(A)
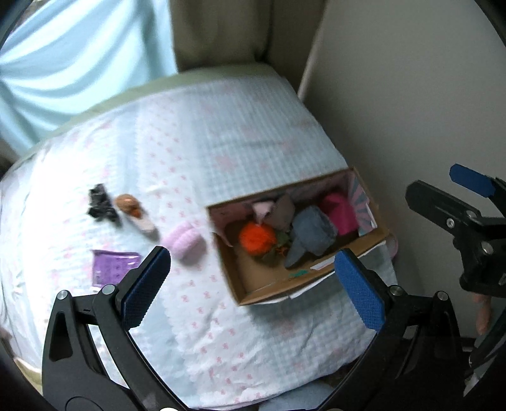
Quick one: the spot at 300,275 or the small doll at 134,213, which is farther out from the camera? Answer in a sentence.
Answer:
The more distant is the small doll at 134,213.
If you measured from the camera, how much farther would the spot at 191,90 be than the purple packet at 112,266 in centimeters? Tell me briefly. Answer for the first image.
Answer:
About 23.4 cm further away.
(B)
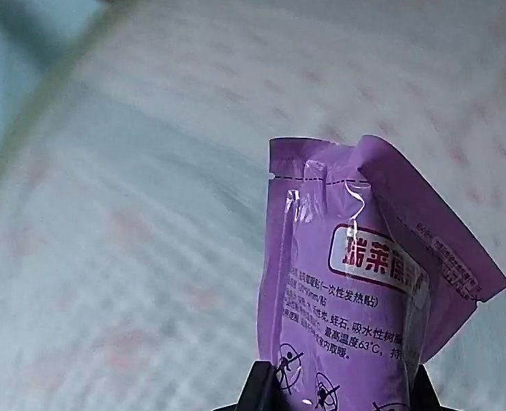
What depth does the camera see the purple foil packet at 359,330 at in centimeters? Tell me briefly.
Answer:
About 8.7 cm from the camera.
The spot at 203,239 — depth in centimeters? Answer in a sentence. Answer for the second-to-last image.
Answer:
That's 42.2 cm.
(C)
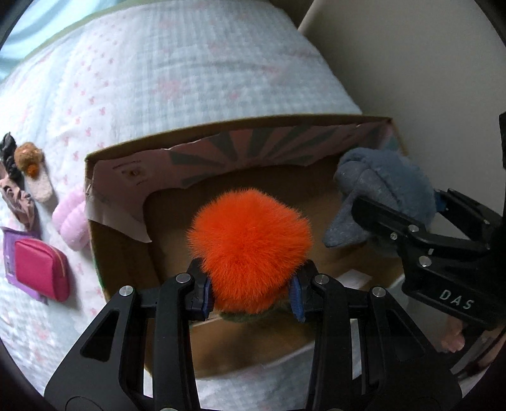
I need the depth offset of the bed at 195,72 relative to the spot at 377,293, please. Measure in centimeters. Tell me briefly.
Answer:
About 20.8 cm further away.
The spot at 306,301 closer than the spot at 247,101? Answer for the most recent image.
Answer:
Yes
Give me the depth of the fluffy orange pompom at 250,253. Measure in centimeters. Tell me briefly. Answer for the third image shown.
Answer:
Roughly 8.4 cm from the viewpoint.
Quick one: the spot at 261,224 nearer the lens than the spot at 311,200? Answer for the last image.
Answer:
Yes
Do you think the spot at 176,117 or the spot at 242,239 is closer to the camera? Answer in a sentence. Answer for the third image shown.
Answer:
The spot at 242,239 is the nearer one.
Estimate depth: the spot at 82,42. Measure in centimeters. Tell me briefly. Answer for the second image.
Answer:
Roughly 61.3 cm.
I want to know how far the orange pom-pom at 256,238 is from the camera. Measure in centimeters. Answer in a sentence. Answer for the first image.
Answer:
The camera is 37.4 cm from the orange pom-pom at 256,238.
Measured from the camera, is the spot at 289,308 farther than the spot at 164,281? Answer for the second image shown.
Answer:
No
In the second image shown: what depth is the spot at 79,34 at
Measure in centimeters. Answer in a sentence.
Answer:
The spot at 79,34 sits about 63.3 cm away.
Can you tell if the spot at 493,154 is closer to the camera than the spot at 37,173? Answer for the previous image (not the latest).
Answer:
Yes
